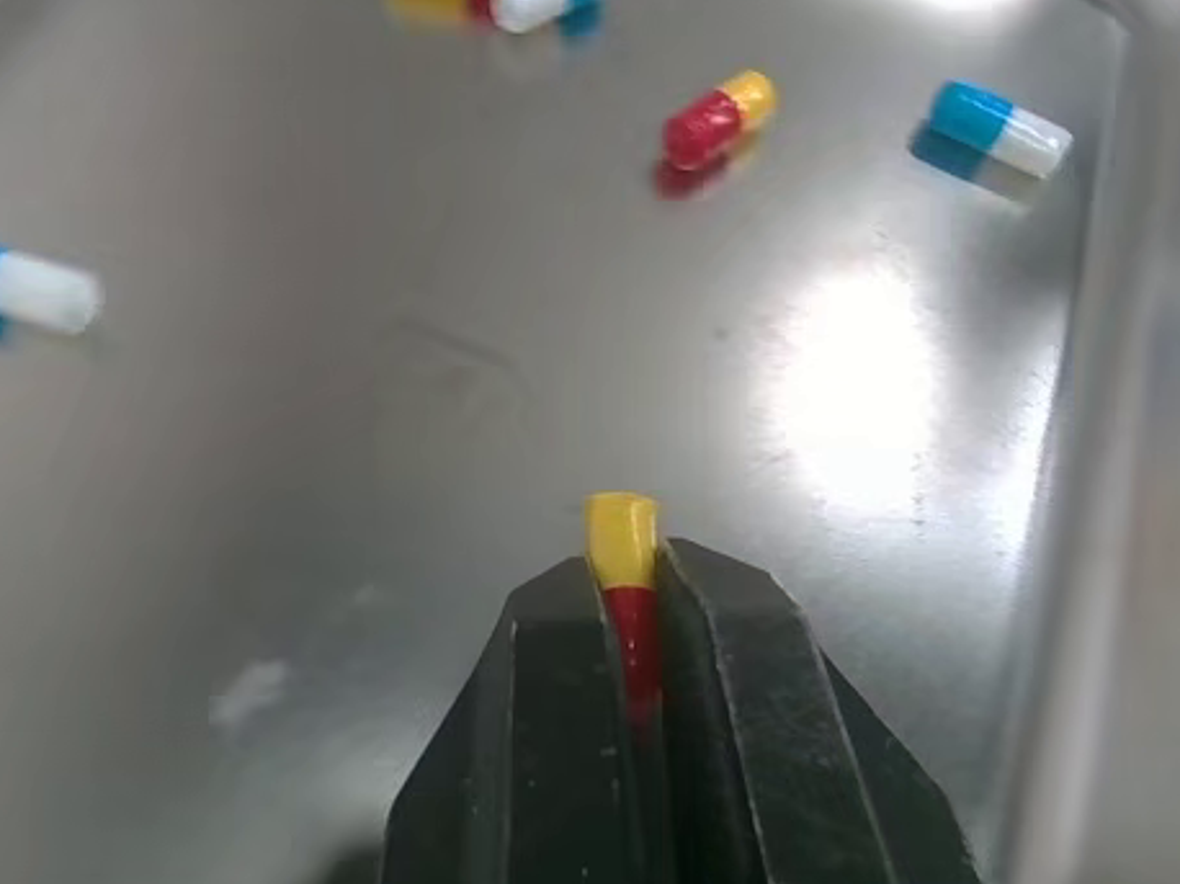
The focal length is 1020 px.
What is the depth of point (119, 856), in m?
0.091
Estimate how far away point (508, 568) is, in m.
0.109
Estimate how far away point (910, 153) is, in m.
0.148
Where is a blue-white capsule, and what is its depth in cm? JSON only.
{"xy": [977, 117], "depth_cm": 14.7}
